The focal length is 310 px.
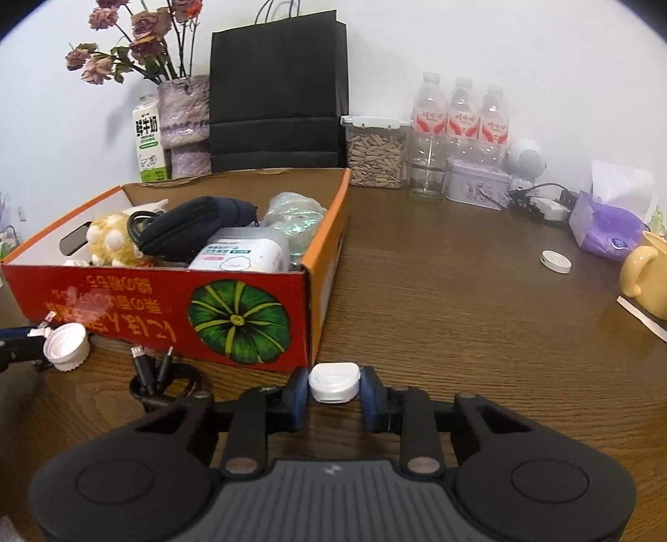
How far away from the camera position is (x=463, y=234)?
0.35 m

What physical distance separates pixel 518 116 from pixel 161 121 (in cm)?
72.3

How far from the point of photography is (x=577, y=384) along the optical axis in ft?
0.53

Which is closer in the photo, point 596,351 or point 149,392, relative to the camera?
point 149,392

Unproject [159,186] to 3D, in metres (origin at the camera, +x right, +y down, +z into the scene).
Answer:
(-0.235, -0.154, 0.348)

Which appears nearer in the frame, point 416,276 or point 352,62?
point 416,276

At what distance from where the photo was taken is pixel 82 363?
0.17 meters

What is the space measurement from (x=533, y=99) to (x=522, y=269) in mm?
436

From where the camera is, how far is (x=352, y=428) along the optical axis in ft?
0.50

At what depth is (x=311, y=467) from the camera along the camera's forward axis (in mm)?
56

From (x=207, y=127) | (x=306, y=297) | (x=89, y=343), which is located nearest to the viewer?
(x=306, y=297)

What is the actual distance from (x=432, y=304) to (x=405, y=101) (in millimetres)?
475

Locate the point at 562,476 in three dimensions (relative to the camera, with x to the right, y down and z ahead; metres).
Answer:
(0.047, 0.036, 0.043)

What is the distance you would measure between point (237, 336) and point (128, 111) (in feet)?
2.82

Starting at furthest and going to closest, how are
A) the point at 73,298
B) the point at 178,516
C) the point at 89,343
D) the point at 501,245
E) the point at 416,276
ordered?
1. the point at 501,245
2. the point at 416,276
3. the point at 89,343
4. the point at 73,298
5. the point at 178,516

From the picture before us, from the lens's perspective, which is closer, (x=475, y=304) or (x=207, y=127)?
(x=475, y=304)

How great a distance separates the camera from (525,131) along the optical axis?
467 millimetres

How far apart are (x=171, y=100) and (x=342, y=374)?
2.060 feet

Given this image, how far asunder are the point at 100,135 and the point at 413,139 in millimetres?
898

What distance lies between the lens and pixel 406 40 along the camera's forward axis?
1.384 feet

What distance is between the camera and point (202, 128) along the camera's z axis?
20.11 inches

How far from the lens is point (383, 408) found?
0.10m

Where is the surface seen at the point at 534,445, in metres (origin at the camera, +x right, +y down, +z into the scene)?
(0.046, 0.033, 0.055)
